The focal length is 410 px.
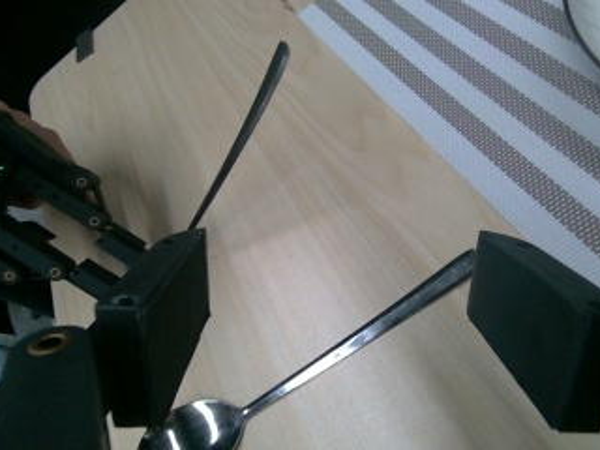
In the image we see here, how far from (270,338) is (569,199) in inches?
5.87

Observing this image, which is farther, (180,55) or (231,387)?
(180,55)

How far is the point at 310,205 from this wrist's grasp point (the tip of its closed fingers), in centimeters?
11.6

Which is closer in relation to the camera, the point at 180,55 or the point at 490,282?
the point at 490,282

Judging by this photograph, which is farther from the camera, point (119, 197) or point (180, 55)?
point (180, 55)

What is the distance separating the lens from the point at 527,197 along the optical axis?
0.178m

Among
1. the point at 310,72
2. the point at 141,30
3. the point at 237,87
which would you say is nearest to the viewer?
the point at 310,72

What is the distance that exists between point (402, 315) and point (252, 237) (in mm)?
97

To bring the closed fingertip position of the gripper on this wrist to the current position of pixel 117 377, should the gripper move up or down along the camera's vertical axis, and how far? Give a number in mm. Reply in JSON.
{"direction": "down", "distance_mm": 19}

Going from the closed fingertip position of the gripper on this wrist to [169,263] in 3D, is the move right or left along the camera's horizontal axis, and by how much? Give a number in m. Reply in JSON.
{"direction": "left", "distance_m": 0.035}

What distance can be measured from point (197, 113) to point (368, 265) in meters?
0.183

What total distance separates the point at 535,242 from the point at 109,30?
17.32 inches

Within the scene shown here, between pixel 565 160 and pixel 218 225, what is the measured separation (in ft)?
0.603

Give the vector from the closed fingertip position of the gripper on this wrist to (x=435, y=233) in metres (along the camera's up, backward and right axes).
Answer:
(0.003, -0.078, 0.055)

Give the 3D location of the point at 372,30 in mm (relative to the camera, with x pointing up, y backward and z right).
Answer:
(123, -257, 46)

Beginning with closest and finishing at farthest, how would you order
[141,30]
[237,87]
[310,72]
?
[310,72], [237,87], [141,30]

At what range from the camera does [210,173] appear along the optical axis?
0.271 m

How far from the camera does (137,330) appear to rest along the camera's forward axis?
6.6 centimetres

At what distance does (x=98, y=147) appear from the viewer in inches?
13.55

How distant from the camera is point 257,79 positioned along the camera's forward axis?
28.7cm

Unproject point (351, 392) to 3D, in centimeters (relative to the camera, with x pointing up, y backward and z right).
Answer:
(-7.4, -17.9, 2.3)

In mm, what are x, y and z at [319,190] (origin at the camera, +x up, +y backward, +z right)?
(19, -228, 11)

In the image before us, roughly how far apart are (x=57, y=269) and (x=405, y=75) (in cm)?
22.4

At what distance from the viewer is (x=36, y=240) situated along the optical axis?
0.228 m

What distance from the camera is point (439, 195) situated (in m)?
0.196

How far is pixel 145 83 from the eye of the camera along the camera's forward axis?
0.351 m

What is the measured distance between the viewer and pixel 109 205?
30.6 cm
